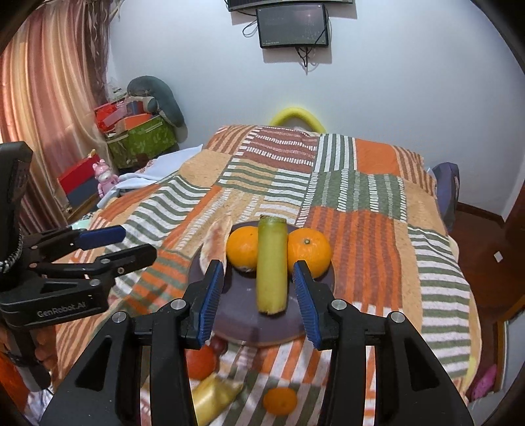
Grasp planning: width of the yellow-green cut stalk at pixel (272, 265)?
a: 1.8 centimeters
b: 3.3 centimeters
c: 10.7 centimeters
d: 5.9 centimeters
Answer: b
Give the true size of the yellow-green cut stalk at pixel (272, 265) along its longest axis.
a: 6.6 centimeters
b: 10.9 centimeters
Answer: b
